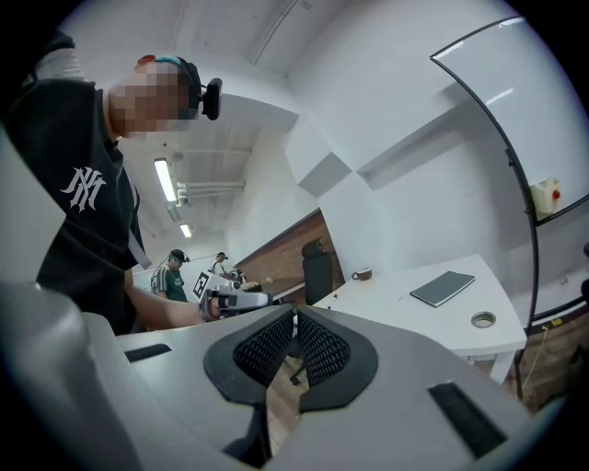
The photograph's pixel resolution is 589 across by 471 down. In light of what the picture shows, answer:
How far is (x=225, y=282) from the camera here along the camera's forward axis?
0.287 m

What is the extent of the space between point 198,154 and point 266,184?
1410 millimetres

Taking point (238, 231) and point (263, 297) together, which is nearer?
point (263, 297)

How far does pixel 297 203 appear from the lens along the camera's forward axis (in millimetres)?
1491

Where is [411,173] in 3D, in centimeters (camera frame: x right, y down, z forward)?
(75.6, -41.2, 70.0)

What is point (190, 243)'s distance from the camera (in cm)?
440.6

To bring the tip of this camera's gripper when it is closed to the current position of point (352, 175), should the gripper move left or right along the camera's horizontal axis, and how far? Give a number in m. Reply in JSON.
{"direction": "right", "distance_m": 0.402}

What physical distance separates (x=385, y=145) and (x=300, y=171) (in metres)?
0.631

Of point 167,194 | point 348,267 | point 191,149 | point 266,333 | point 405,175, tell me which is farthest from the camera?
point 167,194

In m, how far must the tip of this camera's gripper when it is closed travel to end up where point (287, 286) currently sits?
1.557

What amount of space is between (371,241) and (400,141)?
653mm

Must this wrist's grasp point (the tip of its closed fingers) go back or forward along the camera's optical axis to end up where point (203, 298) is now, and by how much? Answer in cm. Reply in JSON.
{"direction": "forward", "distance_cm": 12.7}

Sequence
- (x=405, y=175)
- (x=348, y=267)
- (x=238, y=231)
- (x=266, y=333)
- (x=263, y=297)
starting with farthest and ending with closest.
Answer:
(x=238, y=231) → (x=348, y=267) → (x=405, y=175) → (x=263, y=297) → (x=266, y=333)

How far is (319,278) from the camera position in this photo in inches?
45.89

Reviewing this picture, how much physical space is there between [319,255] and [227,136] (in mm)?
2210

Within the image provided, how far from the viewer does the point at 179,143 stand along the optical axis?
151.3cm

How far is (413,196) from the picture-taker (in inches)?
28.59

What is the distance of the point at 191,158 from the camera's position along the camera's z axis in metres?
1.920

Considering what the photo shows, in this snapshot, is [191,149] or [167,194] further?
[167,194]

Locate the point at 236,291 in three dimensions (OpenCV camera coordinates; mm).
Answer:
(-135, 124, 290)

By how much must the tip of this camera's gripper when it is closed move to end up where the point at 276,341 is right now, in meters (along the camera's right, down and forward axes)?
(-0.006, 0.022, -0.022)

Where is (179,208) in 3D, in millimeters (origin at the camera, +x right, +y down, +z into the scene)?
(-2575, -629, 2520)

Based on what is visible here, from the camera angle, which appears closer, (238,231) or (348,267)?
(348,267)

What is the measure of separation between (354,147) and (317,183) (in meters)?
0.376

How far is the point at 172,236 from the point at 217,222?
1919mm

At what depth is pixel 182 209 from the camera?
8.581 feet

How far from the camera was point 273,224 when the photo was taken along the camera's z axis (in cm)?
197.1
